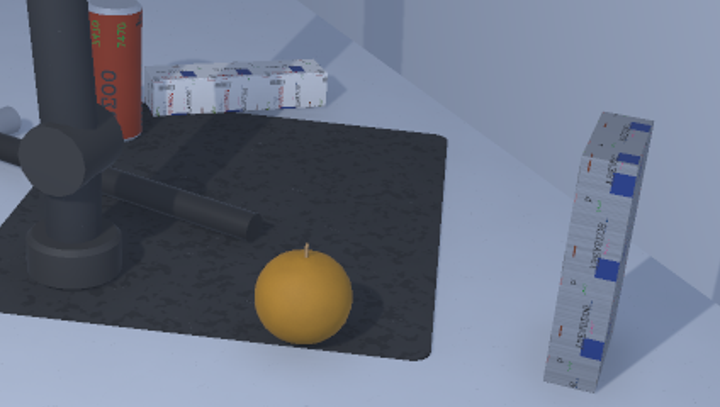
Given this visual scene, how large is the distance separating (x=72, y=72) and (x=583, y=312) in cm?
39.6

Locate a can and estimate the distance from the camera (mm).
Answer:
(118, 58), 1157 mm

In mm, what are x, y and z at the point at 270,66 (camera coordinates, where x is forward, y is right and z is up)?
(1316, -95, 146)

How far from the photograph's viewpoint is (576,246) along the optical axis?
827 mm

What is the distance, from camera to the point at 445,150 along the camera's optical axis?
124.8 centimetres

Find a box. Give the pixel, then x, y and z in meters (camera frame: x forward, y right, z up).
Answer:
[235,87], at (1.284, -0.130, 0.121)

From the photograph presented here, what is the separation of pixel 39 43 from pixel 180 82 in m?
0.40

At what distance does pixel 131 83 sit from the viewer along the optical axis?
117.5 centimetres

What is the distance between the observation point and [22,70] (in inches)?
53.70

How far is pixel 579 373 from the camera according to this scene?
2.832 feet

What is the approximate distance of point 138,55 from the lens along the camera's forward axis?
3.844 ft

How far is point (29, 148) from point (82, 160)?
0.139ft

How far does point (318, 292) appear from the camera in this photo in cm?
85.6

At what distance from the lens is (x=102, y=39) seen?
1.15 m

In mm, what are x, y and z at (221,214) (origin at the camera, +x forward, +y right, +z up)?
(1025, -115, -9)
